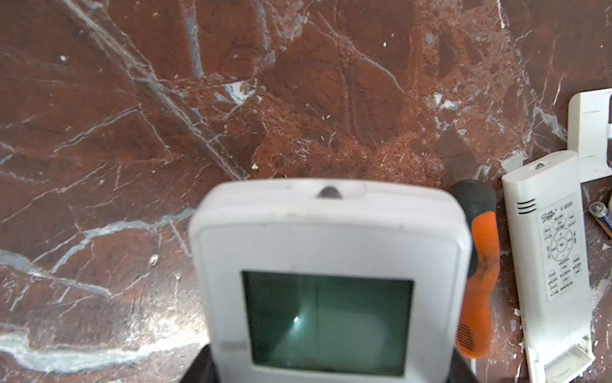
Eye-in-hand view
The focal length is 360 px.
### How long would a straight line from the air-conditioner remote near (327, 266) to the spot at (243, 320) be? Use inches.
0.9 inches

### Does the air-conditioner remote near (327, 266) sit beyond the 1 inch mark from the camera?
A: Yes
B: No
A

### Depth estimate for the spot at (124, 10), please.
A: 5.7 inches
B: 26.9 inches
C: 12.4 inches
A

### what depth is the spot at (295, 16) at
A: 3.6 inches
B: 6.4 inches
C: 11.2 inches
B

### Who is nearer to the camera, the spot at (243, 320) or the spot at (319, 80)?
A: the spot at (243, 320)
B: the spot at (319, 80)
A

